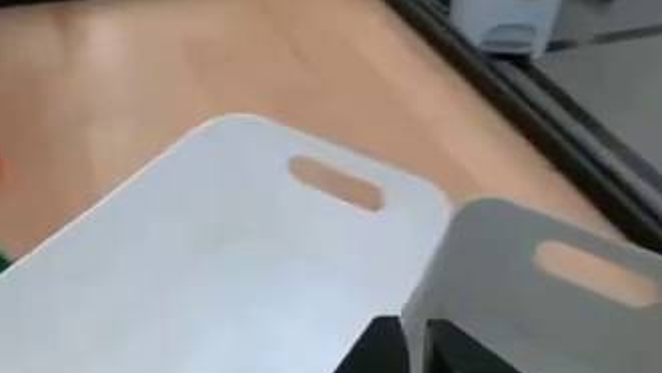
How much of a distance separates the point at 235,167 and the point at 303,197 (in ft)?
0.133

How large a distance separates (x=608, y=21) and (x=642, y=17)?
0.168 meters

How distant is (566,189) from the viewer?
0.442 metres

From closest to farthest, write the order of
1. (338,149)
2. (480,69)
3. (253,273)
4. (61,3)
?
(338,149), (253,273), (480,69), (61,3)

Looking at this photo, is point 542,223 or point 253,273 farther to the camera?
point 253,273

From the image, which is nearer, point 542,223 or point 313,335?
point 542,223

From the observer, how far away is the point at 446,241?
0.986 ft

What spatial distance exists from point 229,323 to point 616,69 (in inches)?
89.06

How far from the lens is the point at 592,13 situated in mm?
2613

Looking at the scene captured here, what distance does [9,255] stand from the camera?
1.225 ft

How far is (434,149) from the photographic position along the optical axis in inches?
18.48

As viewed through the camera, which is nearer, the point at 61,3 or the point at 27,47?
the point at 27,47

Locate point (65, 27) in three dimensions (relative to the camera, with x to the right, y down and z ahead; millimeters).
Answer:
(-230, -137, 583)

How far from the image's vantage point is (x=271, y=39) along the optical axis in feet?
1.914

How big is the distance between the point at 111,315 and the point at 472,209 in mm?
182

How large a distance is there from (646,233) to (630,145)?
170.9cm

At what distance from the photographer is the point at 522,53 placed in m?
2.298

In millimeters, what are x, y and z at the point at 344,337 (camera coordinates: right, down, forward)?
(7, 79, 334)

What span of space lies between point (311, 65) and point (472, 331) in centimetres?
29.3

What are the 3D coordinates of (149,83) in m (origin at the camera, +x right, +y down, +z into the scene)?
(-0.141, -0.079, 0.519)

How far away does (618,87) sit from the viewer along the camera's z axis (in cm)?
218.6

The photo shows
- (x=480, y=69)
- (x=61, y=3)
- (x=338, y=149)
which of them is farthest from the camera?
(x=61, y=3)

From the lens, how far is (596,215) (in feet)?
1.385
